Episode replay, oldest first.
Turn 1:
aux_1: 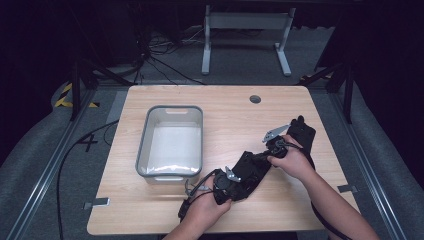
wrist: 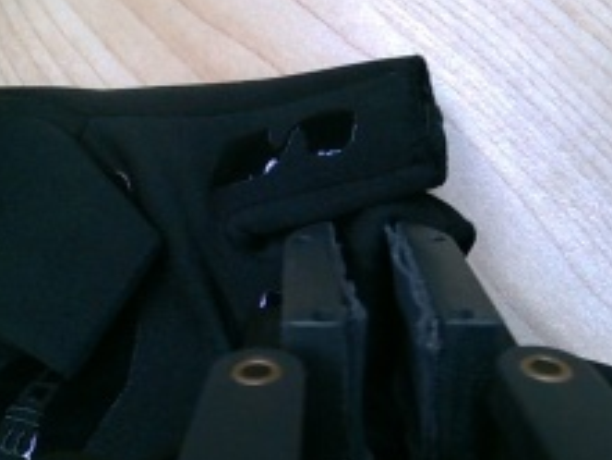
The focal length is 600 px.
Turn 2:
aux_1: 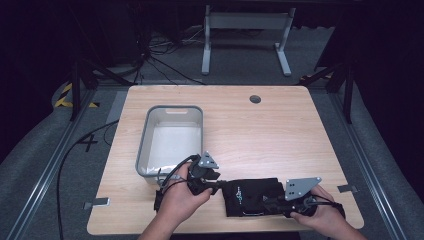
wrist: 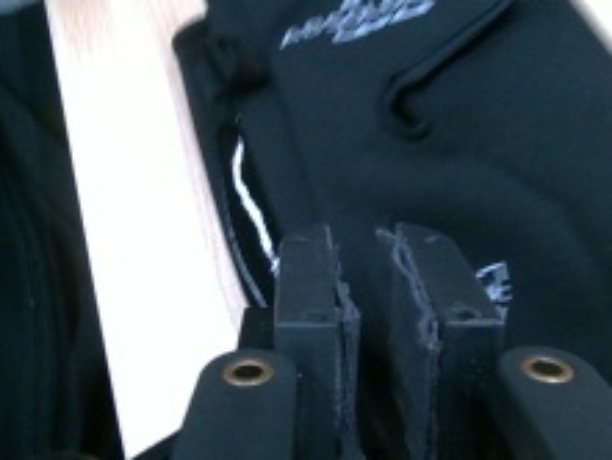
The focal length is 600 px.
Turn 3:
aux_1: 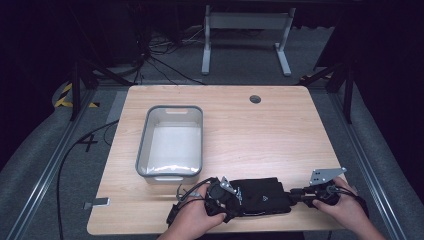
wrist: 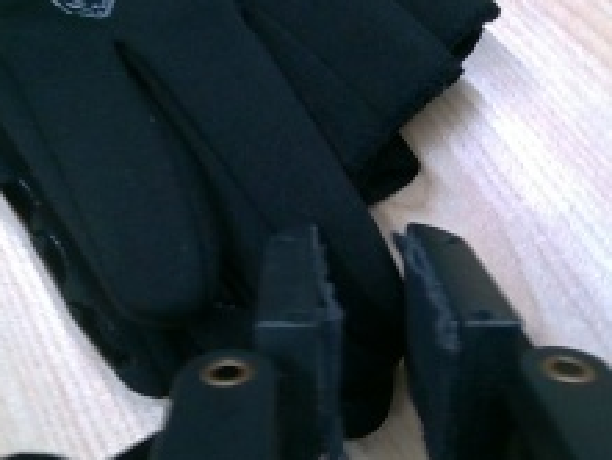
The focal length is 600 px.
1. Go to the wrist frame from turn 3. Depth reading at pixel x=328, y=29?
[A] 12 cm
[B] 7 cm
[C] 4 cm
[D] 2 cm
[A]
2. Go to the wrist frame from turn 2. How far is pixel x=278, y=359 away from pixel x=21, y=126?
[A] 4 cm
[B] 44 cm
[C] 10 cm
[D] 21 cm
[D]
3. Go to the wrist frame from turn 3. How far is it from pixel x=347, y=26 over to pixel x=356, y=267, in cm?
5 cm.
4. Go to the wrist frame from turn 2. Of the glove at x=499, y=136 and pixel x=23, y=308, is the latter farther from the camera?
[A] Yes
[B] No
[A]
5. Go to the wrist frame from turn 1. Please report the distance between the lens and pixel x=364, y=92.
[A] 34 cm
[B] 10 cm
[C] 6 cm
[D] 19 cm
[B]
